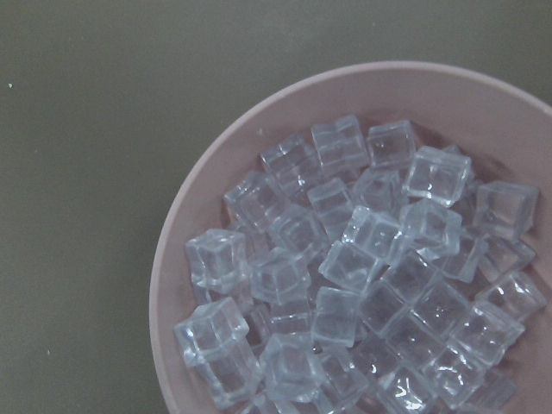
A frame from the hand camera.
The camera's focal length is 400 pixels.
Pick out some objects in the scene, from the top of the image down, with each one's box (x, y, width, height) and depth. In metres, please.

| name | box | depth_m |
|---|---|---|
| pink bowl | [149, 62, 403, 352] | 0.186 |
| clear plastic ice cube | [311, 115, 58, 63] | 0.205 |
| clear plastic ice cube | [367, 120, 49, 47] | 0.203 |
| clear plastic ice cube | [260, 134, 64, 72] | 0.206 |
| clear plastic ice cube | [403, 146, 68, 61] | 0.195 |
| clear plastic ice cube | [223, 171, 66, 60] | 0.204 |
| clear plastic ice cube | [307, 179, 47, 62] | 0.208 |
| clear plastic ice cube | [474, 181, 65, 60] | 0.192 |
| clear plastic ice cube | [400, 199, 61, 61] | 0.194 |
| clear plastic ice cube | [268, 204, 61, 58] | 0.206 |
| clear plastic ice cube | [342, 206, 63, 58] | 0.197 |
| clear plastic ice cube | [185, 229, 65, 64] | 0.188 |
| clear plastic ice cube | [319, 241, 65, 52] | 0.200 |
| clear plastic ice cube | [251, 247, 59, 57] | 0.198 |
| clear plastic ice cube | [476, 271, 72, 50] | 0.197 |
| clear plastic ice cube | [311, 287, 49, 61] | 0.199 |
| clear plastic ice cube | [173, 298, 75, 69] | 0.180 |
| clear plastic ice cube | [450, 301, 74, 66] | 0.195 |
| clear plastic ice cube | [260, 334, 65, 69] | 0.189 |
| clear plastic ice cube | [423, 344, 63, 65] | 0.198 |

